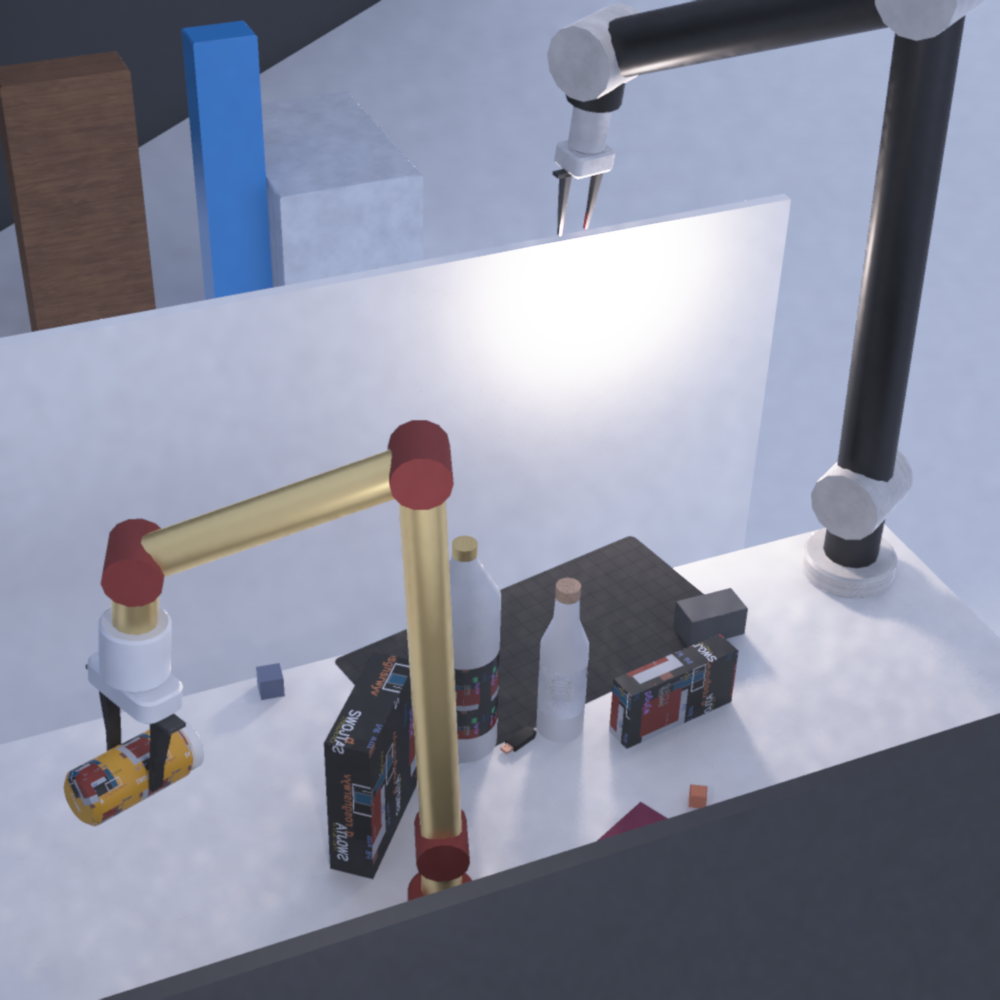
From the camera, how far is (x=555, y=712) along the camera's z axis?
213.4 cm

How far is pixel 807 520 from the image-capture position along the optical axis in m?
3.722

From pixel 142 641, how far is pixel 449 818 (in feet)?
1.302

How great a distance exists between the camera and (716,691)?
2.199 meters

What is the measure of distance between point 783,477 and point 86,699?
1.814 m

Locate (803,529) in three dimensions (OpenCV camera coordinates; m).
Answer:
(0.655, 0.064, 3.696)

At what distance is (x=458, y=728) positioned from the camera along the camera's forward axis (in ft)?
6.875

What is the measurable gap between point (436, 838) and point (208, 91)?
8.120 ft

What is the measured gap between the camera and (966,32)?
240.39 inches

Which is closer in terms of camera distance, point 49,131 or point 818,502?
point 818,502

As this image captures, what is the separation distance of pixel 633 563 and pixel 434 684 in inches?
31.59

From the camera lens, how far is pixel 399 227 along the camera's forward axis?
13.689 ft

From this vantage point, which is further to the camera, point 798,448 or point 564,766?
point 798,448

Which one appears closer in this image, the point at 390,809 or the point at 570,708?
the point at 390,809

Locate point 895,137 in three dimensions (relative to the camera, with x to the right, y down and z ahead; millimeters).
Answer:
(474, -434, 2050)

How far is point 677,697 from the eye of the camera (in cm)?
215.8

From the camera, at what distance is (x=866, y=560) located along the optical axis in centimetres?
240.5
